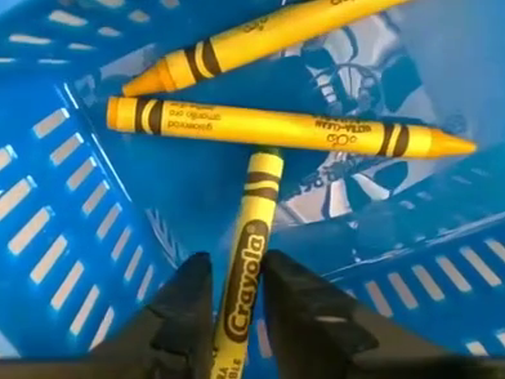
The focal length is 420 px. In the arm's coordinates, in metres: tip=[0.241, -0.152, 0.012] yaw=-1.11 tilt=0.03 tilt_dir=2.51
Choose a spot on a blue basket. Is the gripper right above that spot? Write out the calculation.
Blue basket: pixel (483, 252)
Going straight down, the gripper lands at: (234, 275)
Error right in the image ≈ 0.071 m
Error up in the image ≈ 0.002 m
Image right, in the arm's axes = (cos(yaw), sin(yaw)) = (cos(-1.11), sin(-1.11)) = (0.445, -0.896)
Image up, in the arm's axes = (-sin(yaw), cos(yaw)) = (0.896, 0.445)
Move = error right * image right + error up * image up = 0.071 * (0.445, -0.896) + 0.002 * (0.896, 0.445) = (0.033, -0.063) m
New position = tip + move = (0.241, -0.152) + (0.033, -0.063) = (0.274, -0.215) m
Length of the move = sqrt(0.033^2 + (-0.063)^2) = 0.071 m
Lined up (within 0.02 m)? 0.071 >= 0.02, so no
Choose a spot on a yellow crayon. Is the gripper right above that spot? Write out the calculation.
Yellow crayon: pixel (305, 19)
Going straight down, the gripper lands at: (234, 275)
Error right in the image ≈ 0.015 m
Error up in the image ≈ 0.062 m
Image right, in the arm's axes = (cos(yaw), sin(yaw)) = (cos(-1.11), sin(-1.11)) = (0.445, -0.896)
Image up, in the arm's axes = (-sin(yaw), cos(yaw)) = (0.896, 0.445)
Move = error right * image right + error up * image up = 0.015 * (0.445, -0.896) + 0.062 * (0.896, 0.445) = (0.062, 0.014) m
New position = tip + move = (0.241, -0.152) + (0.062, 0.014) = (0.303, -0.138) m
Length of the move = sqrt(0.062^2 + 0.014^2) = 0.064 m
Lined up (within 0.02 m)? 0.064 >= 0.02, so no
